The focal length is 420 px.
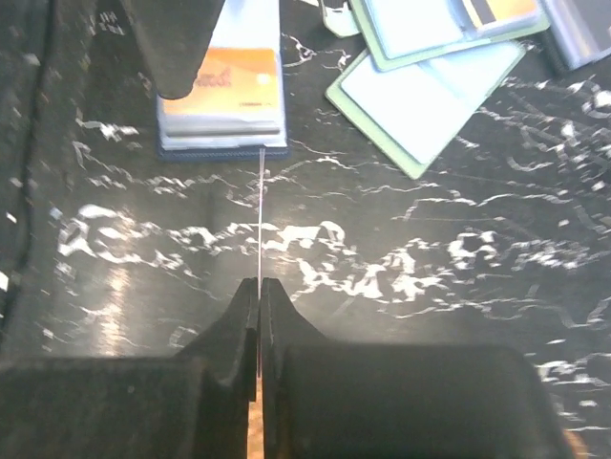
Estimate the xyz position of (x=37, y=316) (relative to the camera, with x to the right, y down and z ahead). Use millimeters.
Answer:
(-199, 65, 288)

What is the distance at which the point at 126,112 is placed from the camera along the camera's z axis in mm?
310

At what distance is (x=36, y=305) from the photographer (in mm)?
289

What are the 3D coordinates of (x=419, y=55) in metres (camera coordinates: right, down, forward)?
(0.091, -0.139, 0.342)

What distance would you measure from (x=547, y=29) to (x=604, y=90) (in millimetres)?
80

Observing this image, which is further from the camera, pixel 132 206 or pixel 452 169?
pixel 452 169

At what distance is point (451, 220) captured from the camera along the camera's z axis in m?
0.359

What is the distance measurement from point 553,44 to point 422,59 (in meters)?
0.129

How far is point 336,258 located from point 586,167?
24.4 centimetres

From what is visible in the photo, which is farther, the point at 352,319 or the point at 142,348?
the point at 352,319

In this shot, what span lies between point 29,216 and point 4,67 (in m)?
0.116

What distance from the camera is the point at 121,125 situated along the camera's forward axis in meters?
0.308

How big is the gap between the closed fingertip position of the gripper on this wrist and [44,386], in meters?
0.118

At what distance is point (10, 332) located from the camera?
28.4cm

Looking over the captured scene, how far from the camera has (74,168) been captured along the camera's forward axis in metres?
0.299

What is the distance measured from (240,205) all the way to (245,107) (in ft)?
0.242

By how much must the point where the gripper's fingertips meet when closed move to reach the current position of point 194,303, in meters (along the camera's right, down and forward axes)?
(-0.064, 0.038, 0.163)

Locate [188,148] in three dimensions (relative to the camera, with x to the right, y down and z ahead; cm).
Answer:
(-8.8, -6.1, 30.5)

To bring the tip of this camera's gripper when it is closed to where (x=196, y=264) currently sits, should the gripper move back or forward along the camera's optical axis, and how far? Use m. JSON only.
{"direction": "forward", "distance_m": 0.165}

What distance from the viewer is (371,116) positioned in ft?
1.118

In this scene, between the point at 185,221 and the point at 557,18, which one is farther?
the point at 557,18

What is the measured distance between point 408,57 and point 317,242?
16.5 cm

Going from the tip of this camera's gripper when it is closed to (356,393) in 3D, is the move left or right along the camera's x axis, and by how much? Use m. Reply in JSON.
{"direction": "right", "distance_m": 0.026}

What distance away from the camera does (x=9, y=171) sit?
0.957ft

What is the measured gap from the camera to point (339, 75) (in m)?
0.348
